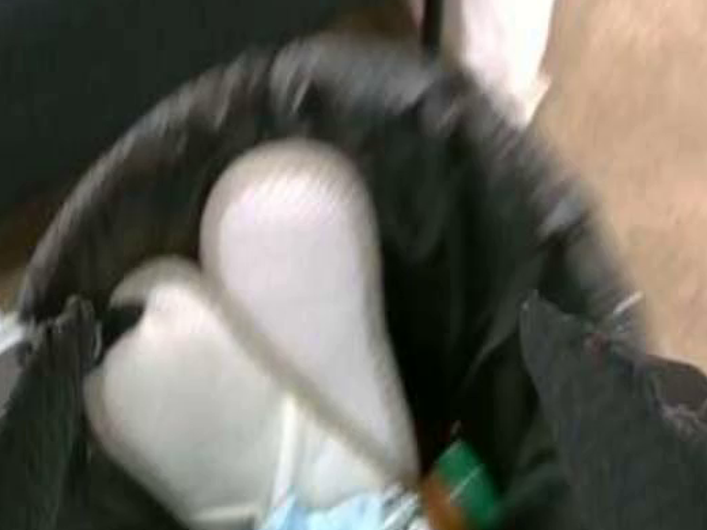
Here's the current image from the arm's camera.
<question>how far away is the spot at 661,205 from the camera in this shot
[A] 32.3in
[B] 65.8in
[C] 15.9in</question>
<answer>[A]</answer>
<question>If I'm looking through this camera, how far away is the spot at 634,40?
[A] 4.3in
[B] 38.1in
[C] 18.4in
[D] 8.8in</question>
<answer>[B]</answer>
<question>The spot at 688,36 vs the spot at 95,112: is the first one farther from the camera?
[A] Yes
[B] No</question>
<answer>[A]</answer>
<question>Find how much deeper the spot at 636,182 is than the spot at 664,336 in this image.
[A] 9.2in
[B] 4.4in
[C] 2.1in</question>
<answer>[B]</answer>
<question>How far is the spot at 592,7 from me, looking through this camera?
[A] 18.3in
[B] 3.9in
[C] 8.4in
[D] 39.8in</question>
<answer>[D]</answer>
